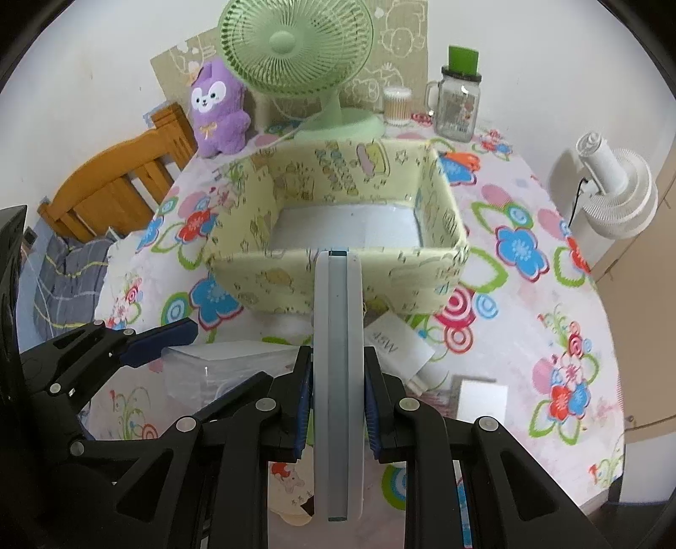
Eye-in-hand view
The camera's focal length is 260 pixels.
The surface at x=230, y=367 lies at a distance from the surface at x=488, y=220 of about 33cm.
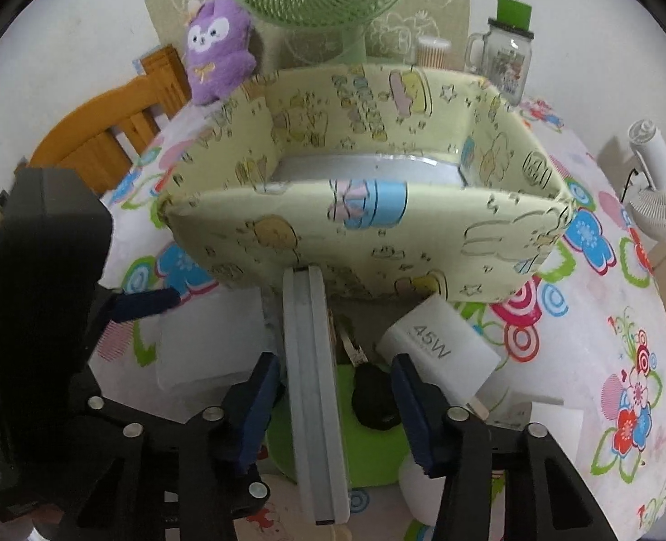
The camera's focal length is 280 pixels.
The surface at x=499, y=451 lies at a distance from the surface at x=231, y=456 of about 8cm.
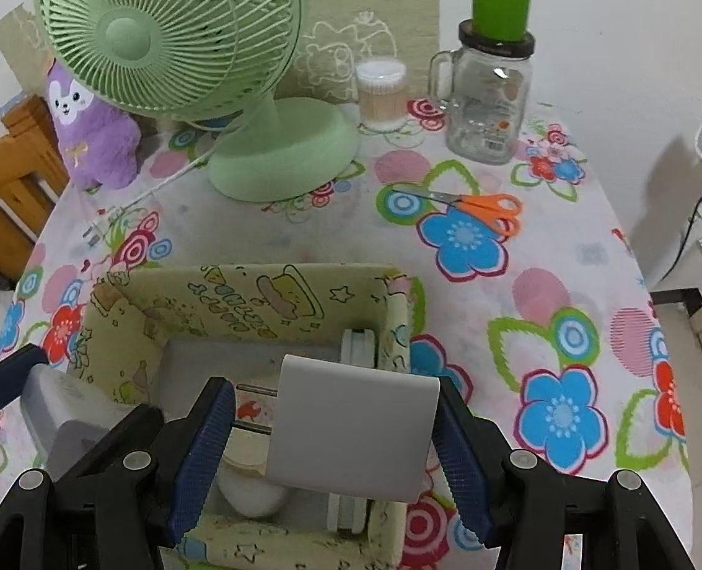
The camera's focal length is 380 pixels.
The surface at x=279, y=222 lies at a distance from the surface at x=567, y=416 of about 30cm.
